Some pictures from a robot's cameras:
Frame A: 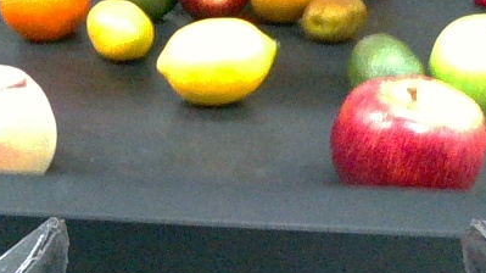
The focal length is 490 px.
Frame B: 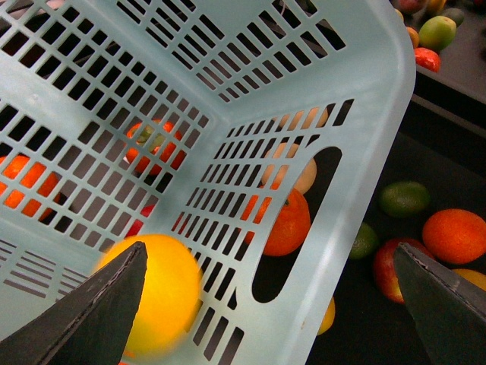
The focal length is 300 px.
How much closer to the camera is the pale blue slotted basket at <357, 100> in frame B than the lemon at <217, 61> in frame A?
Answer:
14.7 centimetres
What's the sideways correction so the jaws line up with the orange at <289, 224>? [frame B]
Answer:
4.9 centimetres to the right
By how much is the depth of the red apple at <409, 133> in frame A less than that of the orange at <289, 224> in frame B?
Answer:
15.1 centimetres
